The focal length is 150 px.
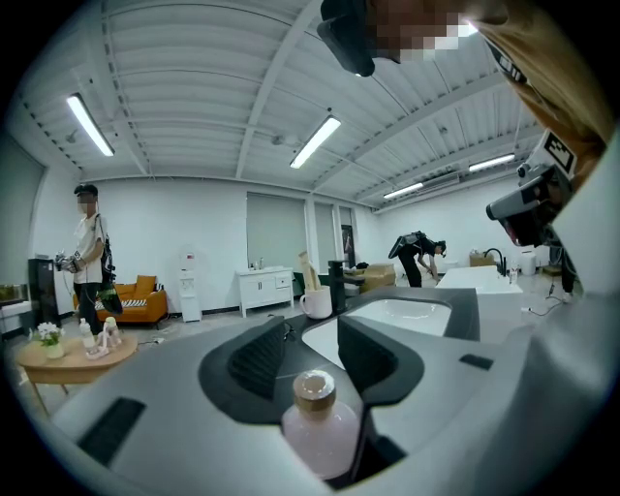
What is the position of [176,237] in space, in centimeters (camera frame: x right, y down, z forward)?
(-236.0, -16.0, 208.2)

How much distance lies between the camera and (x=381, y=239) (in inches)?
198.64

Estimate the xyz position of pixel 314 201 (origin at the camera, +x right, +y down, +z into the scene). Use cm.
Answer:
(13.6, -123.1, 381.8)

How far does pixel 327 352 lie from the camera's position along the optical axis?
0.884 feet

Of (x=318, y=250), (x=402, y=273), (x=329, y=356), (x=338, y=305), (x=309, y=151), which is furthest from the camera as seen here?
(x=402, y=273)

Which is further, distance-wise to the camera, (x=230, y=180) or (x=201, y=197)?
(x=230, y=180)

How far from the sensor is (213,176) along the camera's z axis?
2355 millimetres

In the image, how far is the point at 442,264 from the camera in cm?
342.8

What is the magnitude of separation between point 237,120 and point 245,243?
82.70 inches

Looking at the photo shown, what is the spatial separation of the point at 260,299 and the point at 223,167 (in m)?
2.61

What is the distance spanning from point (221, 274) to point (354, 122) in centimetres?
333.7

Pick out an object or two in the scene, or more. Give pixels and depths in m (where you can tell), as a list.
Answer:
- pale pink bottle [320,431]
- basin [392,312]: 0.498 m
- standing person [89,257]
- round wooden table [68,355]

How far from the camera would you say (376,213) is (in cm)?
493.2

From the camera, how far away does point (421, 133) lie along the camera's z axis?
1706 millimetres

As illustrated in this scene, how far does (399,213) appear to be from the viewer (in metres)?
4.45

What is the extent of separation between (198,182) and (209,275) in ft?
6.02

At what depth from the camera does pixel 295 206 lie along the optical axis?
3567 mm

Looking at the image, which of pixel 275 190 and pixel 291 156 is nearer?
pixel 291 156
